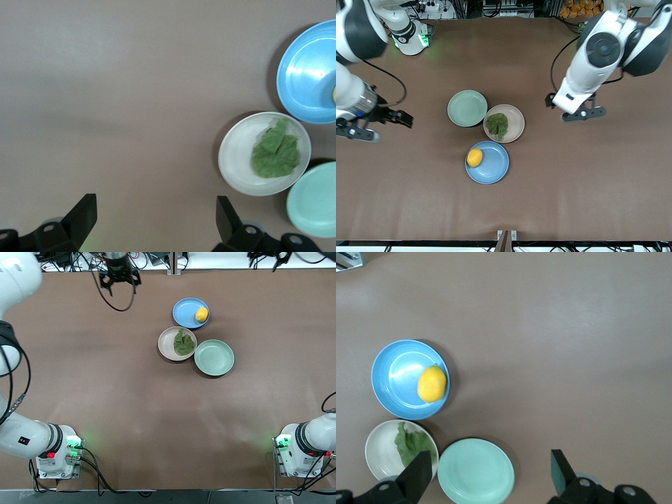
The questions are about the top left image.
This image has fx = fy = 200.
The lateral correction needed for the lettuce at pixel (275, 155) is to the right.
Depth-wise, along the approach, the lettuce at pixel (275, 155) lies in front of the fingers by 282 mm.
